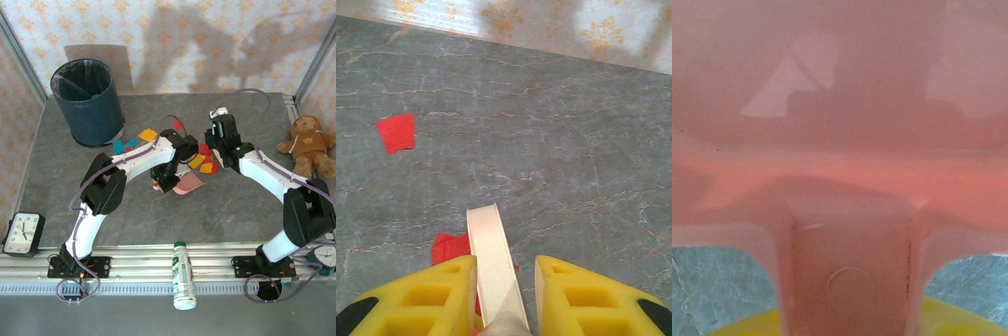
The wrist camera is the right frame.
Judging from the image, how far is point x=998, y=169 from point x=754, y=292? Give it in centimeters. Tell me briefly.
Looks like 14.2 cm.
How far into the scene is point x=754, y=292, counting from the camera? Give it in centimeters. Tell me briefly.
Roughly 17.3 cm.
Tell me the distance from the viewpoint to the pink dustpan at x=849, y=85. Give it in centimeters. Tell me briefly.
Around 7.9 cm.
What's the straight distance from point x=840, y=280 over to the pink dustpan at x=849, y=85? Give it in centimeters. Tell me briefly.
Looks like 4.3 cm.
What's the range from the camera to point x=840, y=280? Give it in centimeters. Tell me briefly.
Approximately 6.1 cm.
Estimate the distance from the camera to point x=984, y=99. Give it in centimeters. Tell me briefly.
It's roughly 7.7 cm from the lens.
